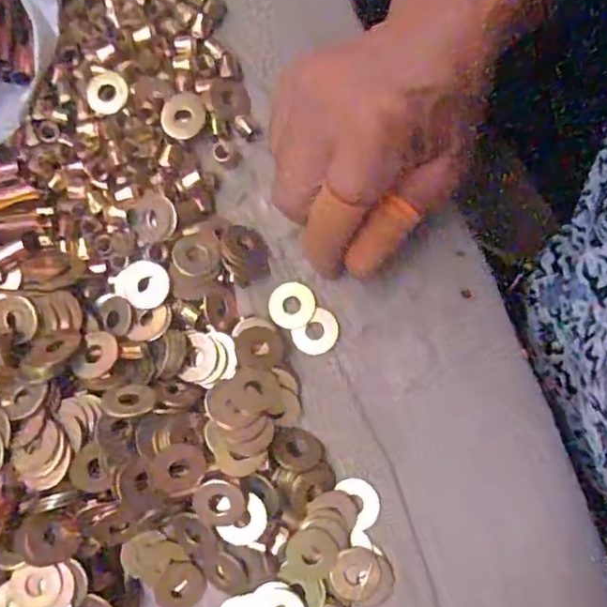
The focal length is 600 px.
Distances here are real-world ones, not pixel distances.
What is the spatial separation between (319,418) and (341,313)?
4.8 centimetres

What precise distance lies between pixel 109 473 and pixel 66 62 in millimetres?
196

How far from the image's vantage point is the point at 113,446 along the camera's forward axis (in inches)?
9.33

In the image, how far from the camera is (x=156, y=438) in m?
0.242

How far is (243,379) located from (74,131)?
0.485 ft

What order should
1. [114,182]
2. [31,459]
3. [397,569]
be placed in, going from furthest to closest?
1. [114,182]
2. [397,569]
3. [31,459]

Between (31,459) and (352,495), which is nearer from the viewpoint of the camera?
(31,459)

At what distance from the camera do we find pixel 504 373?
26.8cm

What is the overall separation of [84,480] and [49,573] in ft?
0.132

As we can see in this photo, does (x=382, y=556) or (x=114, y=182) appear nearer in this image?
(x=382, y=556)

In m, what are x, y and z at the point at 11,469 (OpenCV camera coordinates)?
(-0.113, 0.064, 0.229)

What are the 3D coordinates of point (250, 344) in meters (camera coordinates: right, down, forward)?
(-0.024, 0.018, 0.263)

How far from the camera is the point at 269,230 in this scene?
0.281 meters

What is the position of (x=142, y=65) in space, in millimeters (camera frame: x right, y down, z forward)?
(-77, -114, 285)

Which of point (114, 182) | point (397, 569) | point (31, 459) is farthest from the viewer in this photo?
point (114, 182)

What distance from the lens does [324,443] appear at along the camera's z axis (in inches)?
10.35

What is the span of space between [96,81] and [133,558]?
0.724 ft

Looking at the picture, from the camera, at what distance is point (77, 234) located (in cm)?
27.8

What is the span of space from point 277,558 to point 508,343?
13.8 centimetres

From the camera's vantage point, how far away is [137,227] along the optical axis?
0.902ft

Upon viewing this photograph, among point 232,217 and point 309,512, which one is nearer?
point 309,512

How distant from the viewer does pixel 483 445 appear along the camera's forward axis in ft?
0.866

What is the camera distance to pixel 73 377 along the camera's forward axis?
246mm
